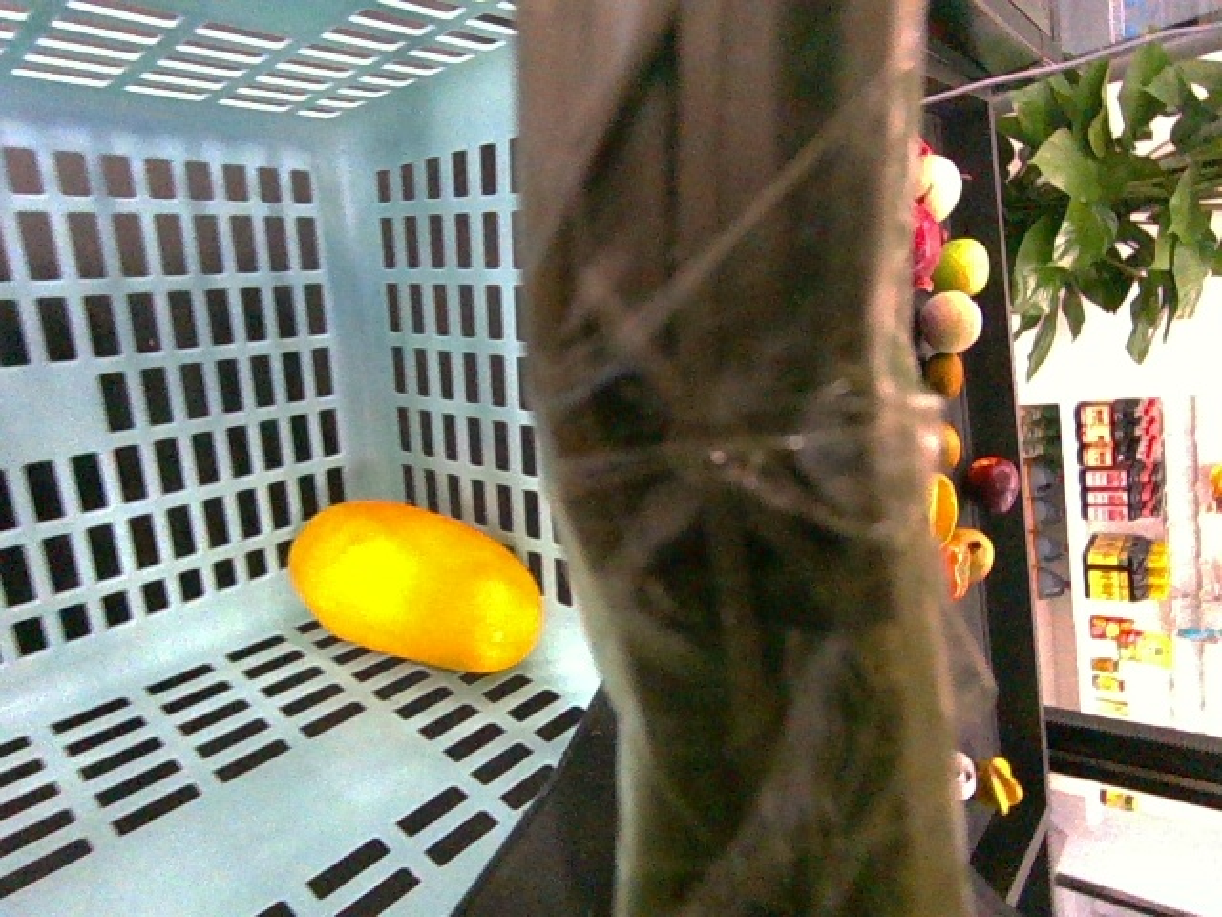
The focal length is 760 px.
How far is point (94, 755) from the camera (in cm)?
26.8
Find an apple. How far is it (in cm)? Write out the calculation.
Location: (990, 476)
Edge pixels: (992, 457), (992, 511)
Apparent size = 511 - 457 = 54 px
Actual size: about 7.7 cm
Depth = focal length * actual size / apparent size = 760 * 7.7 / 54 = 108.4 cm
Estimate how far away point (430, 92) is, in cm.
29.5
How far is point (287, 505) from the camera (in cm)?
34.2
